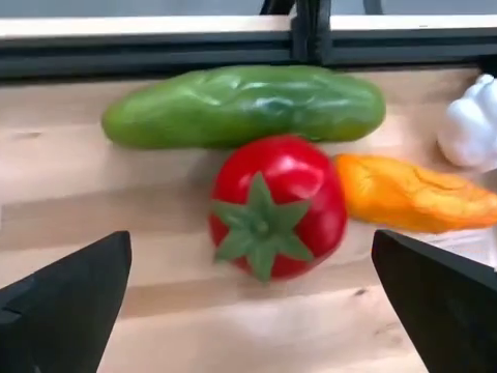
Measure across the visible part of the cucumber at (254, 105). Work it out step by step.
True size ≈ 15.9 cm
Endpoints: (104, 114), (383, 98)
Apparent size = √((383 - 104)² + (114 - 98)²) = 279 px
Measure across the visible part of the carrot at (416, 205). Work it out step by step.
True size ≈ 3.6 cm
Endpoints: (411, 230), (424, 169)
Apparent size = √((424 - 411)² + (230 - 169)²) = 62 px
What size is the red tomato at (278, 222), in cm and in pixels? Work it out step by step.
True size ≈ 6.4 cm
Endpoints: (260, 140), (291, 276)
Apparent size = √((291 - 260)² + (276 - 140)²) = 139 px
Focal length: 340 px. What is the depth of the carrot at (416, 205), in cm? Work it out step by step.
Distance = focal length · true size / apparent size = 340 · 3.6 / 62 = 19.7 cm
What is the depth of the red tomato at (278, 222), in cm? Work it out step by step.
Distance = focal length · true size / apparent size = 340 · 6.4 / 139 = 15.7 cm
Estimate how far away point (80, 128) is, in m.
0.20
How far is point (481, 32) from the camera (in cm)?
22.9
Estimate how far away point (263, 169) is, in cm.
14.6
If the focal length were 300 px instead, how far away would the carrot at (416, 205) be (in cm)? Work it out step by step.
Distance = focal length · true size / apparent size = 300 · 3.6 / 62 = 17.4 cm
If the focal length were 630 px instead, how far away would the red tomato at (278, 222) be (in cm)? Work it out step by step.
Distance = focal length · true size / apparent size = 630 · 6.4 / 139 = 29.0 cm
